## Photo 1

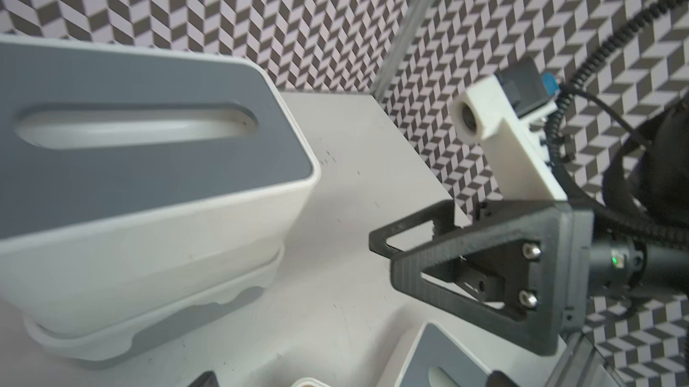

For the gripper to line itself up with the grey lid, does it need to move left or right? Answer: Left
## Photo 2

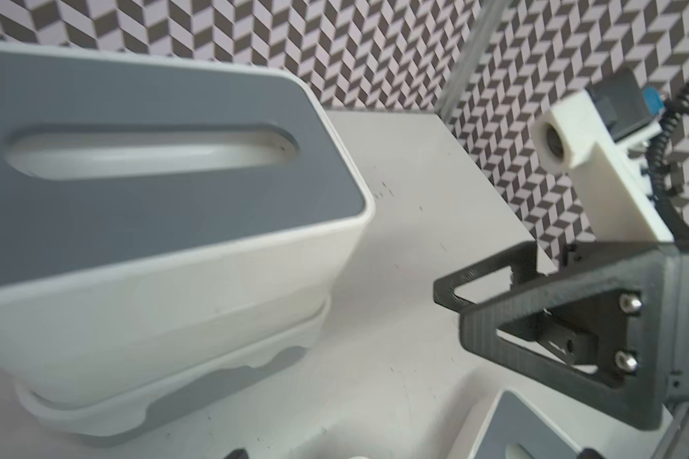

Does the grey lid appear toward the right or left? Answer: Left
